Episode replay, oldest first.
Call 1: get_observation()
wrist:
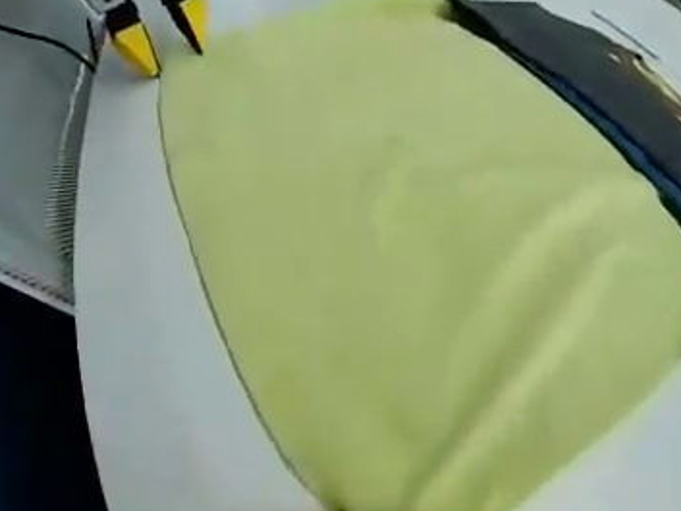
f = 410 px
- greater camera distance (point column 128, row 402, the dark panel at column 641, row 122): dark panel at column 641, row 122
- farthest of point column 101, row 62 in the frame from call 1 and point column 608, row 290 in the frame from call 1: point column 101, row 62 in the frame from call 1
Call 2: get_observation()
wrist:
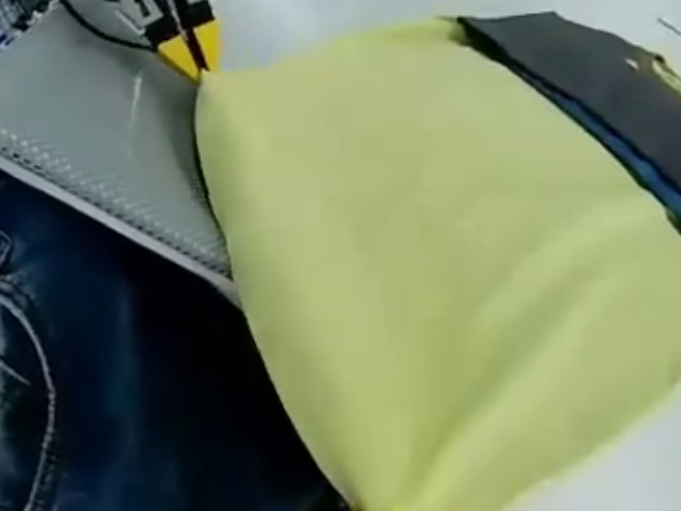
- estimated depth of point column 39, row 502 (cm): 10.2
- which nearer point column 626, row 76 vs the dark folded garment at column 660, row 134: dark folded garment at column 660, row 134
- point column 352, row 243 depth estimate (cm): 18.2
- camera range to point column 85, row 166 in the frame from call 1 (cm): 21.0
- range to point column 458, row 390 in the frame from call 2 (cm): 13.6
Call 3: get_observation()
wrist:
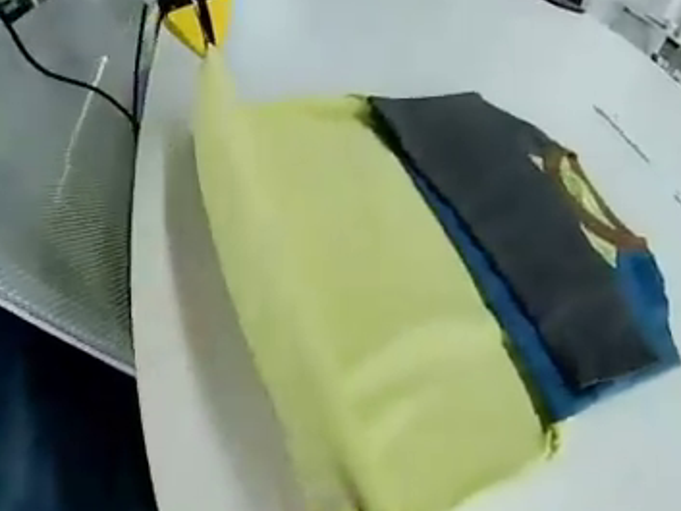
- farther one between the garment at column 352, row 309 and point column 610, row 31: point column 610, row 31
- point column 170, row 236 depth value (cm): 26.8
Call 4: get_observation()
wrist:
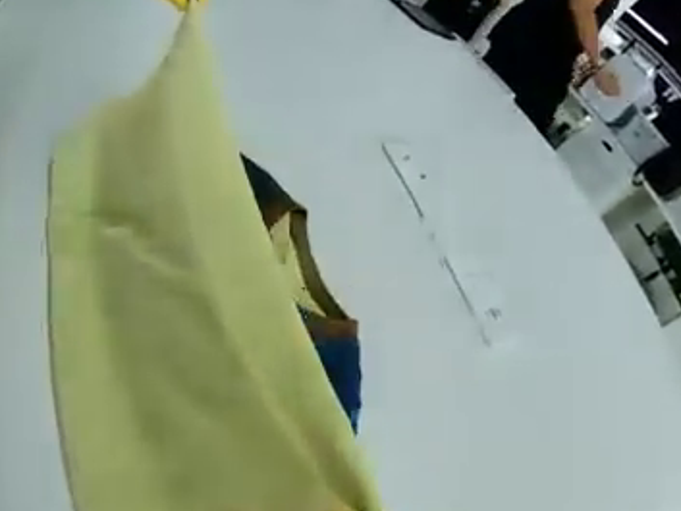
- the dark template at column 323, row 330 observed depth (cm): 31.2
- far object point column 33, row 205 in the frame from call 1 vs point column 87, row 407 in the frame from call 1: point column 33, row 205 in the frame from call 1
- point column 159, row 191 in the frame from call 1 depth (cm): 19.1
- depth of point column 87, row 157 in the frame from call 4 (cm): 30.9
